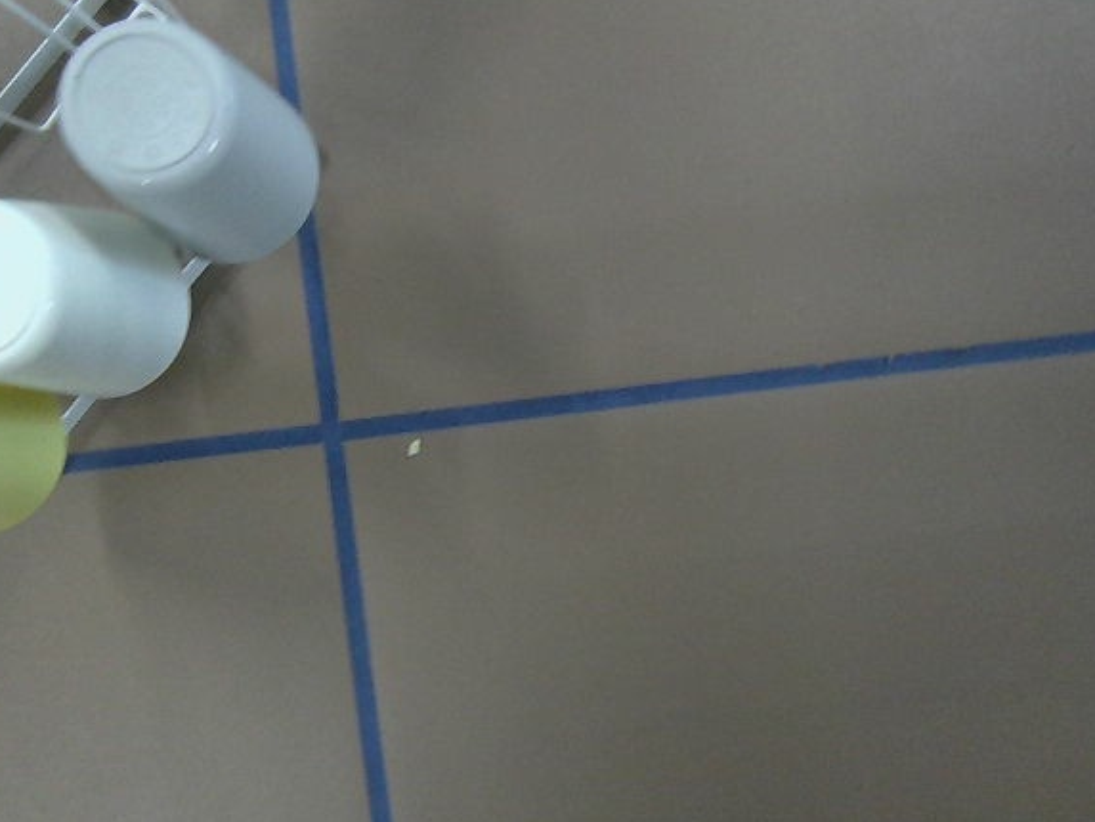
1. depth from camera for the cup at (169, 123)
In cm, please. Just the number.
28.5
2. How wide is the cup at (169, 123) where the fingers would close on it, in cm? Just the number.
6.0
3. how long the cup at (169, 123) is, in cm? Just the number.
9.4
